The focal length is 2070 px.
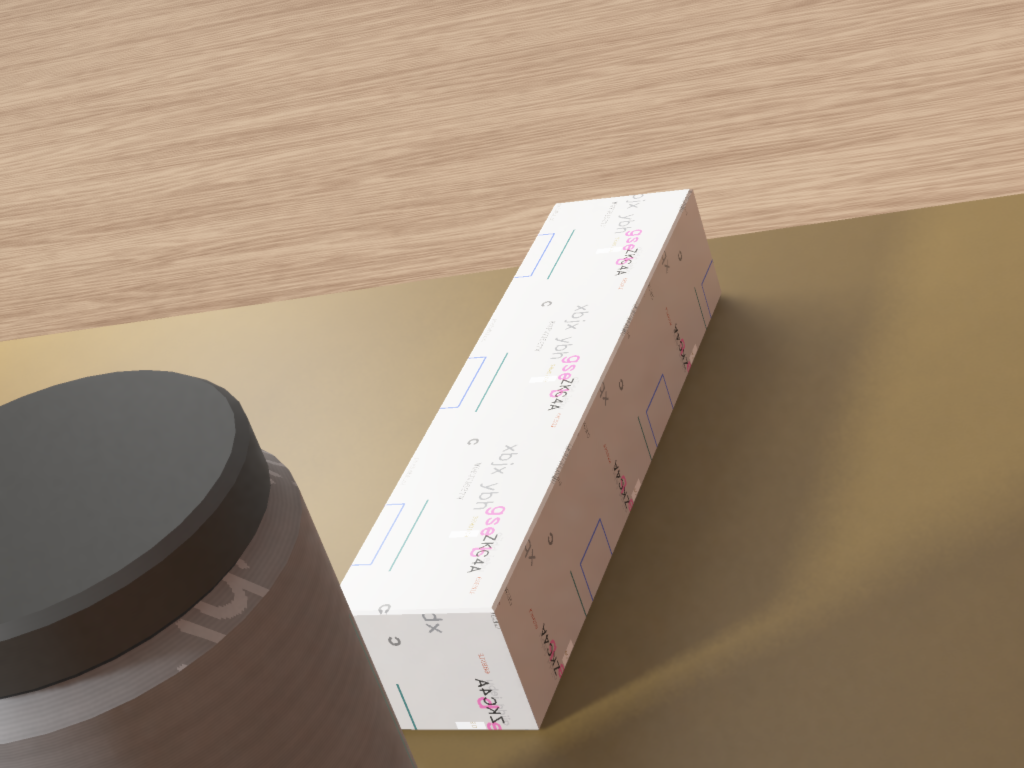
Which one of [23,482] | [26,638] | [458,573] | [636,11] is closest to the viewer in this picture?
[26,638]

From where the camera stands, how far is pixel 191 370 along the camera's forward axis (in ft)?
2.378

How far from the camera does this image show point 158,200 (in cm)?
258.0

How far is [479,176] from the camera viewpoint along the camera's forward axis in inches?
93.08

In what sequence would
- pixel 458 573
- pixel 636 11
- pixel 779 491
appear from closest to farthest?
pixel 458 573
pixel 779 491
pixel 636 11

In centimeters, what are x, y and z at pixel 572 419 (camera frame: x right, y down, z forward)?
(1.6, 0.9, 55.0)

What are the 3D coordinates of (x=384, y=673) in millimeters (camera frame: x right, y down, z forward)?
(-32, 72, 515)

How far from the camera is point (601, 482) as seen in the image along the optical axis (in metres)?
0.557

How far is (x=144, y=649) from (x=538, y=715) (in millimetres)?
176

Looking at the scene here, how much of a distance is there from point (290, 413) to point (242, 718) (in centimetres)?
32.1

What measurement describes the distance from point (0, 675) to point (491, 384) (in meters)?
0.249

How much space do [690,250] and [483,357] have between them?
3.32 inches

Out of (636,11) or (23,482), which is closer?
(23,482)

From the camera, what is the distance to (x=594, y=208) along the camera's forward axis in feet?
2.130

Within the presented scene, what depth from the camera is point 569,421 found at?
0.549 metres

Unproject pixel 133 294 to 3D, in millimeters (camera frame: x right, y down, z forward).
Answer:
(-433, -102, 2370)

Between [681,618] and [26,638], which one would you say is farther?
[681,618]

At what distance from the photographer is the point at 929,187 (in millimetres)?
2038

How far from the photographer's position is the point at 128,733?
1.154 feet

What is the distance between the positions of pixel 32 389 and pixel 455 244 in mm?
1501

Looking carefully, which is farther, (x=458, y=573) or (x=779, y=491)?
(x=779, y=491)

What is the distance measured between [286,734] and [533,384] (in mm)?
214

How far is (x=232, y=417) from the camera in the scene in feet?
1.242
